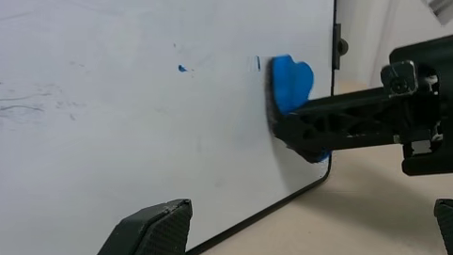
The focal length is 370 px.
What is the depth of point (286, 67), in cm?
18.7
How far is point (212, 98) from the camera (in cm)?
16.2
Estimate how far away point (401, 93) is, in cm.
15.0
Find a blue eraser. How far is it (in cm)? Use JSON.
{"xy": [291, 77], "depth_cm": 19.1}
